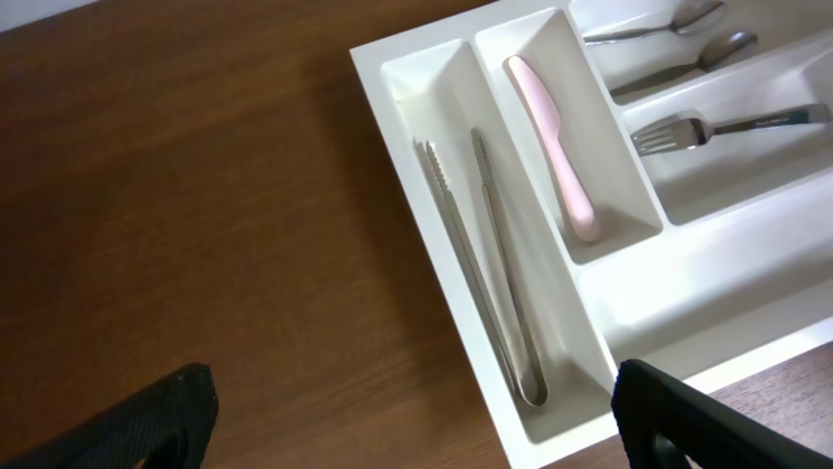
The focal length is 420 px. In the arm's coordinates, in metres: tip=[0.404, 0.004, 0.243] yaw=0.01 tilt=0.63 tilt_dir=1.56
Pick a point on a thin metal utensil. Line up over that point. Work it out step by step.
Thin metal utensil: pixel (490, 188)
Where the gripper would land: (411, 329)
Error right in the picture ~ 0.064 m
Error up in the picture ~ 0.117 m
Picture right, in the arm's axes = (cos(yaw), sin(yaw)) = (cos(0.01), sin(0.01)) = (1.000, 0.010)
Picture up, in the arm's axes = (-sin(yaw), cos(yaw)) = (-0.010, 1.000)
Move = error right * picture right + error up * picture up = 0.064 * (1.000, 0.010) + 0.117 * (-0.010, 1.000) = (0.063, 0.118) m
Goal = tip + move = (0.404, 0.004) + (0.063, 0.118) = (0.467, 0.122) m
Length of the move = sqrt(0.063**2 + 0.118**2) = 0.134 m
Lined up before the move (within 0.02 m)? 0.134 >= 0.02, so no
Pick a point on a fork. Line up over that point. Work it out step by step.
Fork: pixel (683, 134)
Where the gripper would land: (411, 329)
Error right in the picture ~ 0.235 m
Error up in the picture ~ 0.167 m
Picture right, in the arm's axes = (cos(yaw), sin(yaw)) = (cos(0.01), sin(0.01)) = (1.000, 0.010)
Picture up, in the arm's axes = (-sin(yaw), cos(yaw)) = (-0.010, 1.000)
Move = error right * picture right + error up * picture up = 0.235 * (1.000, 0.010) + 0.167 * (-0.010, 1.000) = (0.233, 0.169) m
Goal = tip + move = (0.404, 0.004) + (0.233, 0.169) = (0.637, 0.173) m
Length of the move = sqrt(0.233**2 + 0.169**2) = 0.288 m
Lined up before the move (within 0.02 m)? 0.288 >= 0.02, so no
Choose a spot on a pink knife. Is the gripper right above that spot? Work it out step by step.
Pink knife: pixel (539, 104)
Where the gripper would land: (411, 329)
Error right in the picture ~ 0.110 m
Error up in the picture ~ 0.194 m
Picture right, in the arm's axes = (cos(yaw), sin(yaw)) = (cos(0.01), sin(0.01)) = (1.000, 0.010)
Picture up, in the arm's axes = (-sin(yaw), cos(yaw)) = (-0.010, 1.000)
Move = error right * picture right + error up * picture up = 0.110 * (1.000, 0.010) + 0.194 * (-0.010, 1.000) = (0.108, 0.195) m
Goal = tip + move = (0.404, 0.004) + (0.108, 0.195) = (0.512, 0.199) m
Length of the move = sqrt(0.108**2 + 0.195**2) = 0.223 m
Lined up (within 0.02 m)? 0.223 >= 0.02, so no
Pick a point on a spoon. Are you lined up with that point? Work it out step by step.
Spoon: pixel (726, 44)
Where the gripper would land: (411, 329)
Error right in the picture ~ 0.282 m
Error up in the picture ~ 0.252 m
Picture right, in the arm's axes = (cos(yaw), sin(yaw)) = (cos(0.01), sin(0.01)) = (1.000, 0.010)
Picture up, in the arm's axes = (-sin(yaw), cos(yaw)) = (-0.010, 1.000)
Move = error right * picture right + error up * picture up = 0.282 * (1.000, 0.010) + 0.252 * (-0.010, 1.000) = (0.279, 0.255) m
Goal = tip + move = (0.404, 0.004) + (0.279, 0.255) = (0.683, 0.259) m
Length of the move = sqrt(0.279**2 + 0.255**2) = 0.378 m
Lined up (within 0.02 m)? 0.378 >= 0.02, so no
